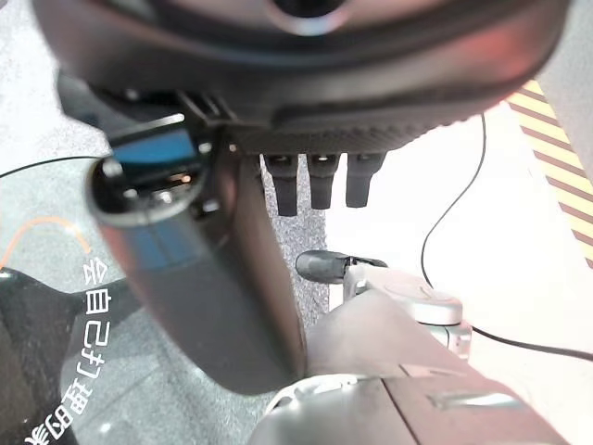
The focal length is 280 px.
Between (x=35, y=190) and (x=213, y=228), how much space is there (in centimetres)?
33.3

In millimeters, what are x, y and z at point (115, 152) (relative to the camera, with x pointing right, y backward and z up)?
(-36, -57, 16)

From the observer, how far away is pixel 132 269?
0.065 m

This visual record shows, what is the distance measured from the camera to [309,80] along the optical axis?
0.161 feet

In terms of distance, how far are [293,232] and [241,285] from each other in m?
0.539

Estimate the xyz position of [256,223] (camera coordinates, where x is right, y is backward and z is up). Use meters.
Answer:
(-0.011, -0.076, 0.002)

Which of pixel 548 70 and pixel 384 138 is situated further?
pixel 548 70

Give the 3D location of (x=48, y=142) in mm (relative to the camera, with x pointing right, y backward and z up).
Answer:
(-622, -709, 226)

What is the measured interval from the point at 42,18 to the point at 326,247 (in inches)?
22.53

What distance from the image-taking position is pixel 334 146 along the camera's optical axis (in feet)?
0.236

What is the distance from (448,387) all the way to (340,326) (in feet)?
0.193

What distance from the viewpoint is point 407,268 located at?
0.574m

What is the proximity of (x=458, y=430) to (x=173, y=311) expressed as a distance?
7.3 cm

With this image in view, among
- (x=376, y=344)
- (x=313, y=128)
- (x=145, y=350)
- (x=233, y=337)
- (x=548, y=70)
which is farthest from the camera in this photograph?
(x=548, y=70)

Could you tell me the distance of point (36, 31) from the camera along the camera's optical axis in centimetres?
77.7

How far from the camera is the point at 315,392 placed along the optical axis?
0.090m

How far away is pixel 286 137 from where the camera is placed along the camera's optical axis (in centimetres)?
6.5

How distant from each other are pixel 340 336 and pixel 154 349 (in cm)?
20.0

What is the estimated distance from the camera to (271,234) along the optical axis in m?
0.087

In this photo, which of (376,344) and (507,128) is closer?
(376,344)

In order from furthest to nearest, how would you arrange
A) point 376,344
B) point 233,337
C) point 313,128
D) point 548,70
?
point 548,70 → point 376,344 → point 233,337 → point 313,128

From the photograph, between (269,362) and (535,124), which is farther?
(535,124)

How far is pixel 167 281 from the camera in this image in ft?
0.219
